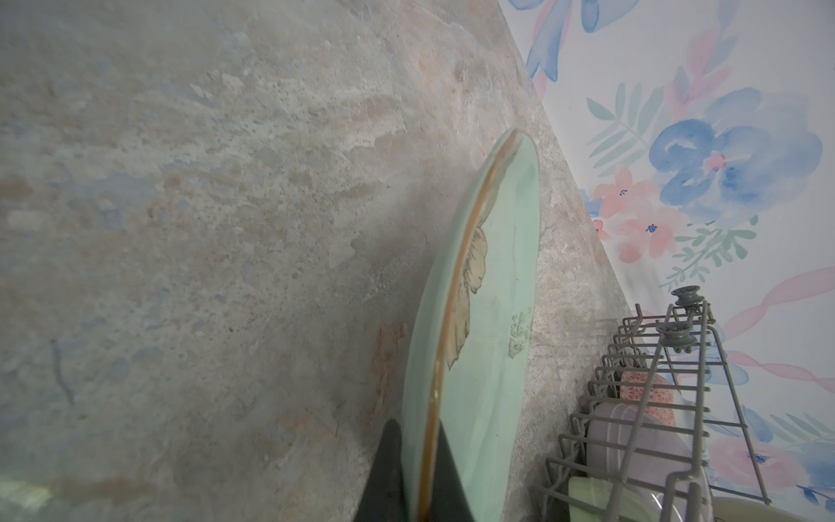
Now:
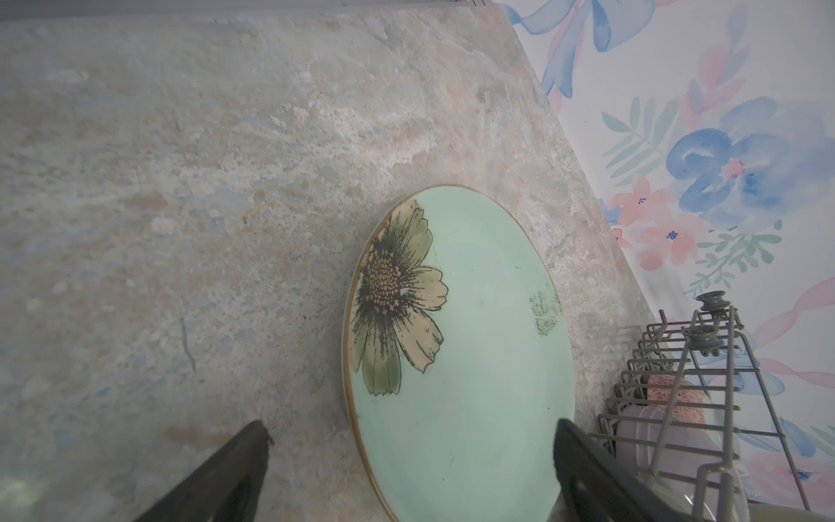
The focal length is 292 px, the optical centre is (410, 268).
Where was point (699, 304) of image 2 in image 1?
[674, 299]
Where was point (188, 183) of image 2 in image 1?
[67, 165]
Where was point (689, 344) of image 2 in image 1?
[663, 341]
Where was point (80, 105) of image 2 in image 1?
out of view
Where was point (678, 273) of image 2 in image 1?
[655, 266]
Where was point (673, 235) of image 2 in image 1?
[653, 228]
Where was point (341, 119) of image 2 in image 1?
[287, 93]
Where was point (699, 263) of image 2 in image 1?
[676, 257]
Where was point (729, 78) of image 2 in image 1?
[716, 66]
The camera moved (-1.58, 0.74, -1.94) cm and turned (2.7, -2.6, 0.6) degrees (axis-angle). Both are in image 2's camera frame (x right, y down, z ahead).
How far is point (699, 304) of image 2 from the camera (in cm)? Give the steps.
Match in image 1: (674, 299)
Lens distortion: small
Corrected for the turn = (674, 299) rotated by (-2.7, 2.6, -0.6) degrees = (701, 312)
Shift in y = 312 - 304 = 8 px, too small to triangulate
Depth by eye ~ 46.3 cm
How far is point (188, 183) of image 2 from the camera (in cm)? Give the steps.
Match in image 1: (67, 165)
Lens distortion: small
Corrected for the turn = (67, 165) rotated by (-2.7, 2.6, -0.6) degrees = (101, 188)
Shift in x = 101 - 188 = -87 px
Pixels from centre = 101 - 410 = -309 px
Depth = (focal length * move right - pixels from centre * move ahead) / shift = (292 * (-1.58) - (-309) * (-1.94)) / (-87) = (-461.36 - 599.46) / (-87) = -1060.82 / (-87) = 12.2 cm
